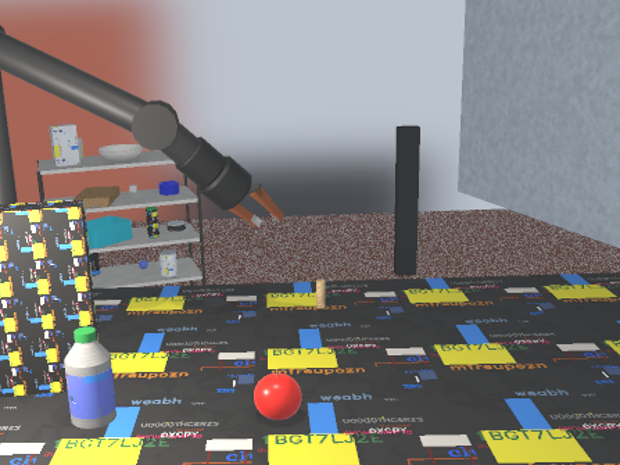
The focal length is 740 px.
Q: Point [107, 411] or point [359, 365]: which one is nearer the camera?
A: point [107, 411]
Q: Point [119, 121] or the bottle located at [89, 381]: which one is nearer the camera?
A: the bottle located at [89, 381]
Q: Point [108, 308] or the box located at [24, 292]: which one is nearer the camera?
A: the box located at [24, 292]
